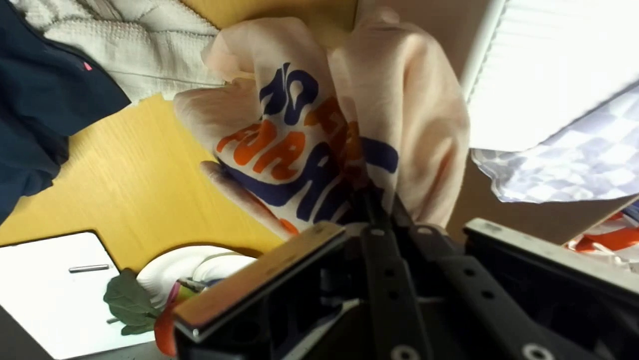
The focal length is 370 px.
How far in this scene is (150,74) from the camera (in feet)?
1.29

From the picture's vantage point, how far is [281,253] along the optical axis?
0.11 metres

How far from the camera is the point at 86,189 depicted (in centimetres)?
51.1

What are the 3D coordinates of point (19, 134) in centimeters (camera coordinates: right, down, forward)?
(-30.3, -4.7, 36.9)

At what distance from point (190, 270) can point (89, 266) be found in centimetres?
15.7

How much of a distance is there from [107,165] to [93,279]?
237 millimetres

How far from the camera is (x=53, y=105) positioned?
1.186 ft

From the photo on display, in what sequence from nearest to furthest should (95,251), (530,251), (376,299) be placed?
(376,299) < (530,251) < (95,251)

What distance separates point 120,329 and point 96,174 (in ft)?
1.18

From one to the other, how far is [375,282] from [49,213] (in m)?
0.59

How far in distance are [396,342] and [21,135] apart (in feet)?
1.46

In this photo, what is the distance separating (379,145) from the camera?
6.14 inches

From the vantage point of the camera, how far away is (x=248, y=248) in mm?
622

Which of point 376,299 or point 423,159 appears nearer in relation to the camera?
point 376,299

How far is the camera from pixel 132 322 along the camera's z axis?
654 millimetres

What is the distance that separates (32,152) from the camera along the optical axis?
390mm

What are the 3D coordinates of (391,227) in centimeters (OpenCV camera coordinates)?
(2.6, 1.7, 13.7)

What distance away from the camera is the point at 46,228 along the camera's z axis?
1.770 feet

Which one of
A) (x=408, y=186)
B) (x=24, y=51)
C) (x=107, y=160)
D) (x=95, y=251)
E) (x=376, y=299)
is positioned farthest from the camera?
(x=95, y=251)

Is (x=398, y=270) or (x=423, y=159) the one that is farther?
(x=423, y=159)

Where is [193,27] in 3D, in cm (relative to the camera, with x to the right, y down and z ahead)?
(-13.9, -16.9, 40.2)

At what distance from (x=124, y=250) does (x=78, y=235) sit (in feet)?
0.22

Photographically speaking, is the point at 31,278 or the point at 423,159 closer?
the point at 423,159
